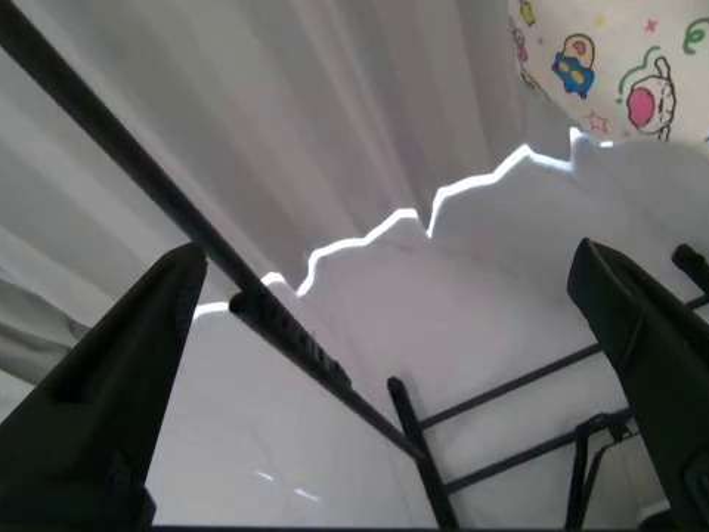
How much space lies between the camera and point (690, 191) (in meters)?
1.178

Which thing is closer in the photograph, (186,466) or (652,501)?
(652,501)

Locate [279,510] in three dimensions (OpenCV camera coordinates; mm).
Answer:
(-172, 563, 1091)

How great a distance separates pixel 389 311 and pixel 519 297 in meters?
0.330

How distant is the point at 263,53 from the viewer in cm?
95.8

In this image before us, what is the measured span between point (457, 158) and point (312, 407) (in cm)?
77.2

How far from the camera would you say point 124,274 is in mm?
1271

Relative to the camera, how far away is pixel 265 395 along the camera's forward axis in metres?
1.264

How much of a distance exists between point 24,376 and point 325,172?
107.7cm

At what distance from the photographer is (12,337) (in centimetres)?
133.1

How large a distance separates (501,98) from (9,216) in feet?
3.869

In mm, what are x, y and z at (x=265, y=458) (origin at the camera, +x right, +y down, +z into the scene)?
(-220, 475, 1168)

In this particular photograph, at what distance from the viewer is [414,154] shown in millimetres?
1264

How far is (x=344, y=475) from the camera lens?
42.78 inches

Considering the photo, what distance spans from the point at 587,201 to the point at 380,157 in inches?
21.83

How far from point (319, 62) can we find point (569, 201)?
0.740 metres

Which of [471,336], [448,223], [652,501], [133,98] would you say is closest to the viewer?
[652,501]

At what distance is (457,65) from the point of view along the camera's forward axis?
110.7 centimetres

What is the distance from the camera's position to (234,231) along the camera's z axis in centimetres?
124.0

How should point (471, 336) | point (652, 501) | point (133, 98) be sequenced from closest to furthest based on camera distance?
point (652, 501) → point (133, 98) → point (471, 336)

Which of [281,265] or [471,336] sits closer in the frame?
[471,336]

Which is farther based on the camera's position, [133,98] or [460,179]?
[460,179]

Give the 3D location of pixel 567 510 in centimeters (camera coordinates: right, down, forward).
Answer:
(39.7, 45.6, 88.7)
